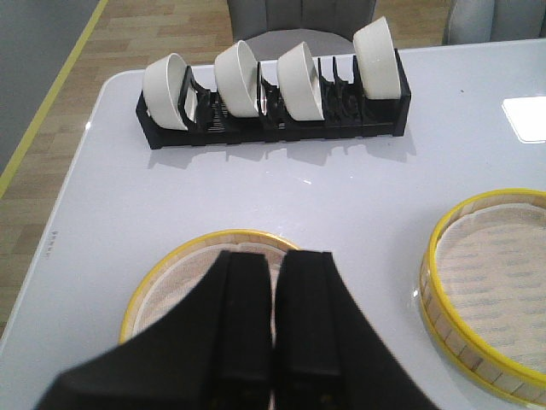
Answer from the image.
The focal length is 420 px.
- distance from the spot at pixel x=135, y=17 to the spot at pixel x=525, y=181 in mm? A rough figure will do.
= 2735
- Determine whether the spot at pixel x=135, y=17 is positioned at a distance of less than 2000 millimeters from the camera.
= No.
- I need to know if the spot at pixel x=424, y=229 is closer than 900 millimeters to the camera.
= Yes.
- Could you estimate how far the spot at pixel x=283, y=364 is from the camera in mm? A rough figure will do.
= 74
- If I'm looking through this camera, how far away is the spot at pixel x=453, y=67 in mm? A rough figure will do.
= 751
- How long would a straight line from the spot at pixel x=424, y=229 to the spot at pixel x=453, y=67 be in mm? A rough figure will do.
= 362
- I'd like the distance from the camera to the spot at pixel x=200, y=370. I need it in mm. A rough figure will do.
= 67
